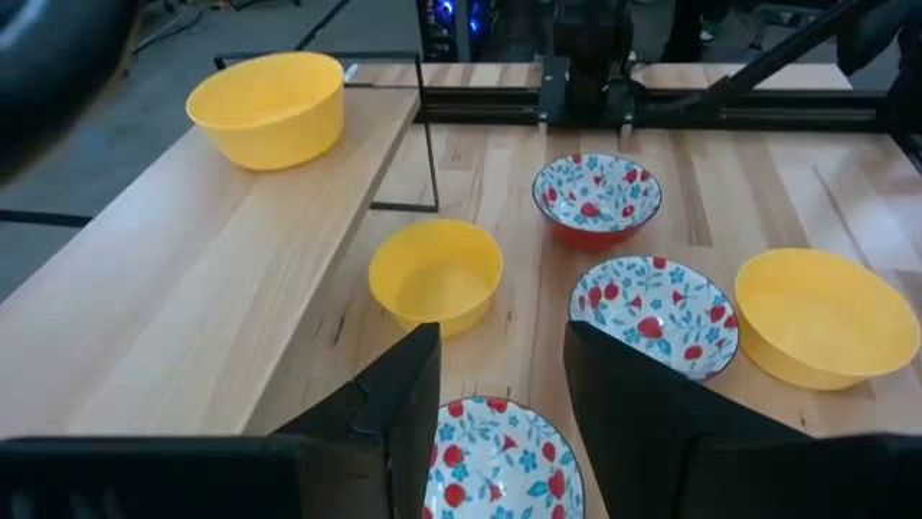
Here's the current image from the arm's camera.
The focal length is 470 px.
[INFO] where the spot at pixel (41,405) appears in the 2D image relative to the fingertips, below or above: below
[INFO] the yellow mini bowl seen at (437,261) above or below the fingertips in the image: above
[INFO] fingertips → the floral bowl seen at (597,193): 421 mm
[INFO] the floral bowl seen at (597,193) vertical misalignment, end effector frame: down 44 mm
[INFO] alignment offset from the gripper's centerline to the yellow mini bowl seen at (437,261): left 39 mm and down 103 mm
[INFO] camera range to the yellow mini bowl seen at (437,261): 470 mm
